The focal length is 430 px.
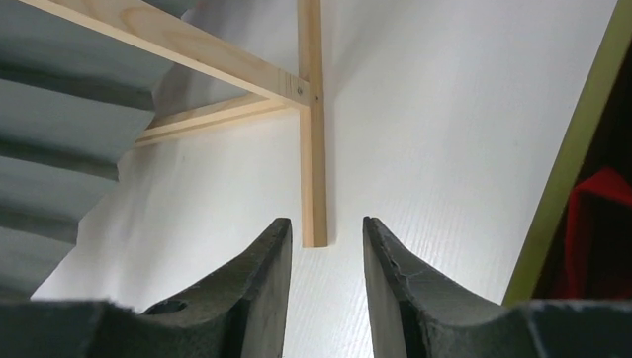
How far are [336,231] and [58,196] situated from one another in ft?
0.87

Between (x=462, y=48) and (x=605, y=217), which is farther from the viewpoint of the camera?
(x=462, y=48)

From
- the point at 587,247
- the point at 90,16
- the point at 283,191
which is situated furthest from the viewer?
the point at 283,191

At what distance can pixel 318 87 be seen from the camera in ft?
1.31

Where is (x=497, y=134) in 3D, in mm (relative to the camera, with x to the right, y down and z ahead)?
(135, -33, 312)

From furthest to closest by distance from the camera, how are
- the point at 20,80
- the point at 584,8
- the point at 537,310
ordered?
1. the point at 20,80
2. the point at 584,8
3. the point at 537,310

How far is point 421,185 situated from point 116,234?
0.42 m

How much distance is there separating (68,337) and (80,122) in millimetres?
396

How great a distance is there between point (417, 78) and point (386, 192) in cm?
9.8

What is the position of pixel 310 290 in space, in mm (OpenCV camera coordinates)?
(-5, 101, 389)

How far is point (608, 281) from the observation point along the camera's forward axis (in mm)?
126

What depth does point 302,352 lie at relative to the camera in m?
0.39

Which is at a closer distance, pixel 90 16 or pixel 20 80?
pixel 90 16

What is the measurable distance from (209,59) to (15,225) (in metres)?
0.26

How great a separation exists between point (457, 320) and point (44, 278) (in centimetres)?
50.7

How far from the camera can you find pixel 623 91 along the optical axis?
0.14m

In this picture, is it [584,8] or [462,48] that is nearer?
[584,8]

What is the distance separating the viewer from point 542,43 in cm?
30.1

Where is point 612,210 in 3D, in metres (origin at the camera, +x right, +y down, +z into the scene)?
(0.091, 0.010, 0.127)

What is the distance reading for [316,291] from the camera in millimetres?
385

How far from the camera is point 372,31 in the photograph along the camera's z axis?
0.38 metres

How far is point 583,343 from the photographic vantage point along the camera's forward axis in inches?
1.24

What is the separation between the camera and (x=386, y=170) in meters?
0.36
